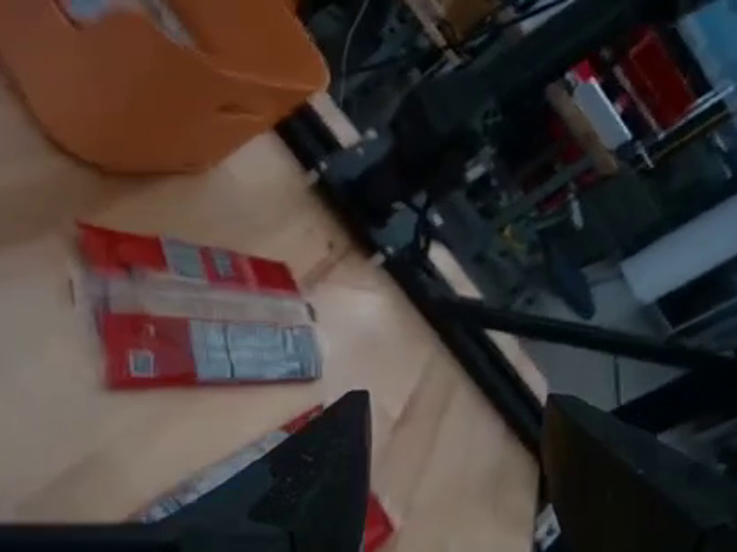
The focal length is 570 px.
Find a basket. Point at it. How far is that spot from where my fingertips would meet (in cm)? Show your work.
Where the fingertips would meet: at (463, 418), depth: about 11.0 cm
Basket: at (165, 88), depth: about 31.7 cm
Forward = object depth - fingertip depth = 31.7 - 11.0 = 20.7 cm
Right of the fingertips: about -14.9 cm
Down from the fingertips: about -15.0 cm
Distance = sqrt(forward^2 + right^2 + down^2) = sqrt(20.7^2 + (-14.9)^2 + (-15.0)^2) = 29.6 cm
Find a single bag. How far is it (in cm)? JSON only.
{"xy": [194, 324], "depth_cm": 35.0}
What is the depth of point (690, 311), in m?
4.963
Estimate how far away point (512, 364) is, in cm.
73.8
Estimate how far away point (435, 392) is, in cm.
56.3
